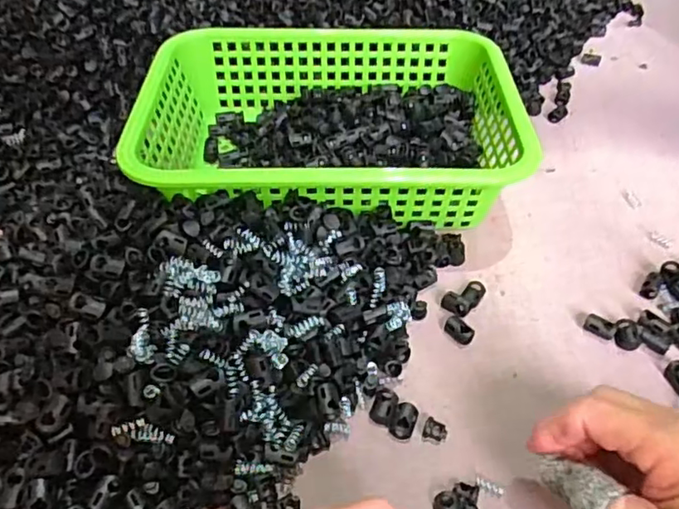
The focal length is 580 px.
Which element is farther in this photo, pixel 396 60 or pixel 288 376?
pixel 396 60

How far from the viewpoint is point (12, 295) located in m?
0.363

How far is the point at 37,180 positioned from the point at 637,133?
1.836 ft

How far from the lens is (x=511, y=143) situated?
43.7 centimetres

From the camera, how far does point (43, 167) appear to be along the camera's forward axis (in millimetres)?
497

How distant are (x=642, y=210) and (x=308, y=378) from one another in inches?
12.83

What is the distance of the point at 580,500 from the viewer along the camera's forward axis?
10.14 inches

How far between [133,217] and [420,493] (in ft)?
0.832

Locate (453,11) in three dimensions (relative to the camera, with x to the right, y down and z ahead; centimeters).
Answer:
(12.2, -26.1, 62.1)

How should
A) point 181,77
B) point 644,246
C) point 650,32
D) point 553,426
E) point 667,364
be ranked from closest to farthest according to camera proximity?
point 553,426
point 667,364
point 644,246
point 181,77
point 650,32

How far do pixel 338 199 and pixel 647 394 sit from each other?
240 millimetres

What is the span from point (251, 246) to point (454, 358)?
15.1cm

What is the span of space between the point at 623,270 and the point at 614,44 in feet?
1.307

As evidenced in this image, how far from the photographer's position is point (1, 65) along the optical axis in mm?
581

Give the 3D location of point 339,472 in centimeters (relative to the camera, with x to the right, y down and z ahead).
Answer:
(0.0, 12.4, 33.2)

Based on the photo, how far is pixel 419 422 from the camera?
34.6 centimetres

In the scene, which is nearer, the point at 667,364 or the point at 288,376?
the point at 288,376

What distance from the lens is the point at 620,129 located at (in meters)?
0.575

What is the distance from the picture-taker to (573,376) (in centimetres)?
37.3

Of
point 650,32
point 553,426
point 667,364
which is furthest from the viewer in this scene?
point 650,32

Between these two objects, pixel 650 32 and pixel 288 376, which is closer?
pixel 288 376

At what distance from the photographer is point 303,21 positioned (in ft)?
1.975

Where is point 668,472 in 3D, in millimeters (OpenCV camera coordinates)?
(132, 87, 231)
